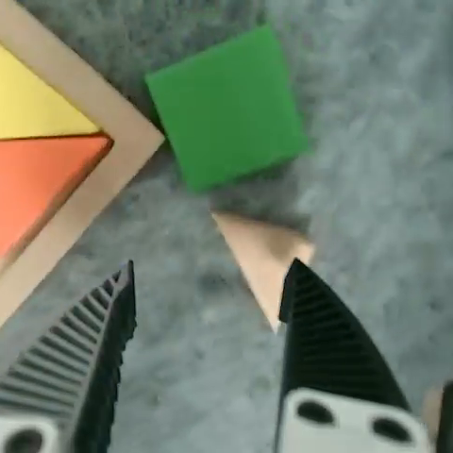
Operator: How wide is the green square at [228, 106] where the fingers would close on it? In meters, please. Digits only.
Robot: 0.035
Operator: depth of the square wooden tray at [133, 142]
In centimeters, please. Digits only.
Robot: 11.5
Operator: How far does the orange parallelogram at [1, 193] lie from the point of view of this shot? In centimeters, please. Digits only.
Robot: 11.8
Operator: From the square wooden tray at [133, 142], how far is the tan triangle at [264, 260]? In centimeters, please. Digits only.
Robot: 5.6
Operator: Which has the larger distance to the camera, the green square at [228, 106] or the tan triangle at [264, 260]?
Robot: tan triangle
